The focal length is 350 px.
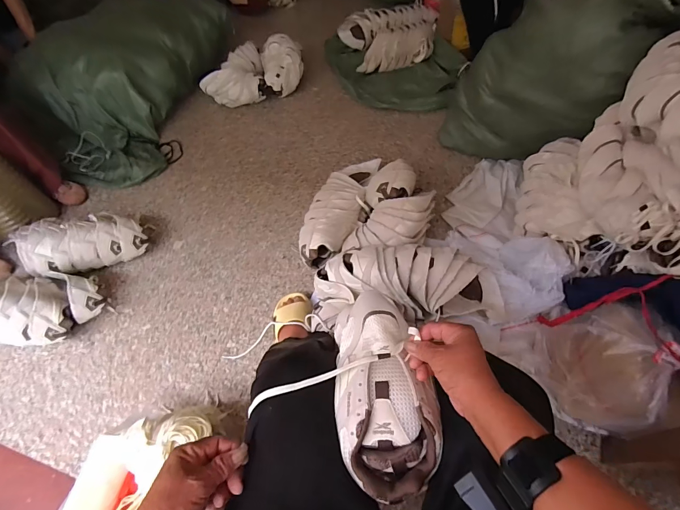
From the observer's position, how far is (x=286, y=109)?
4.852ft

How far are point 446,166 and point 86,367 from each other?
124.6 cm

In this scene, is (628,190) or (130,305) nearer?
(628,190)

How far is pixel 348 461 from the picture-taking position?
1.247ft

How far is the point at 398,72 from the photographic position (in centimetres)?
156.3

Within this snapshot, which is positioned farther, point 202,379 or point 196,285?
point 196,285

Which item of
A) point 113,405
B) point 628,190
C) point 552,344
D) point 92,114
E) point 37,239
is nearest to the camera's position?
point 628,190

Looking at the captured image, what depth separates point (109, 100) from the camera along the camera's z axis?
1.340 metres

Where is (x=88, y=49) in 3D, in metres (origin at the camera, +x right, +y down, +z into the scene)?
(-0.919, -0.751, 1.277)

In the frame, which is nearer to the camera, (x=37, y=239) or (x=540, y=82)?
(x=540, y=82)

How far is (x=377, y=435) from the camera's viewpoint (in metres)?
0.374

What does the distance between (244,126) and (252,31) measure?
3.249 feet

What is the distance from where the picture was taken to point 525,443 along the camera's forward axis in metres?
0.296

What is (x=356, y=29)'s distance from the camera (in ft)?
5.509

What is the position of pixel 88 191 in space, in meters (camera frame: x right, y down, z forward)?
(-0.922, -0.233, 1.282)

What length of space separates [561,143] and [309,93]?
41.38 inches

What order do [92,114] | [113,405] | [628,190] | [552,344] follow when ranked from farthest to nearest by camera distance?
[92,114] > [113,405] > [552,344] > [628,190]

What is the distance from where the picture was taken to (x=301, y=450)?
379 mm

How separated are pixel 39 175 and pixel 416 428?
57.54 inches

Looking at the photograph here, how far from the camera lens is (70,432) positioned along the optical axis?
84.9 centimetres

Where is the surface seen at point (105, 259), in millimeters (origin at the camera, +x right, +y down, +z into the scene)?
(-698, 14, 1040)

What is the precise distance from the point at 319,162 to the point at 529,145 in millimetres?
688

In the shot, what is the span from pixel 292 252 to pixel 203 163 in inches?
22.88
